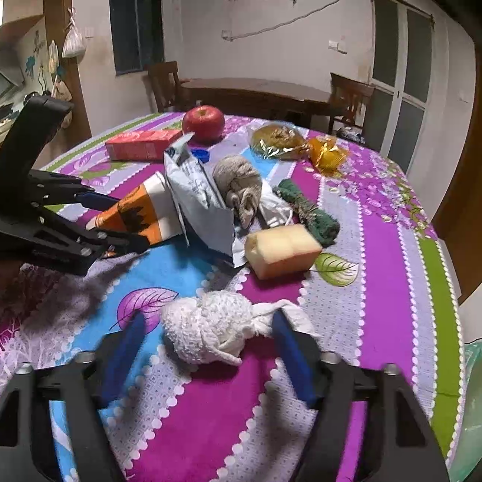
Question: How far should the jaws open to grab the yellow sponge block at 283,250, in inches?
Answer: 1.5 in

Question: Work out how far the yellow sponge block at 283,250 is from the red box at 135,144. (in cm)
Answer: 29.9 cm

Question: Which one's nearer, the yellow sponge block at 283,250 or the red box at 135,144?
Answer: The yellow sponge block

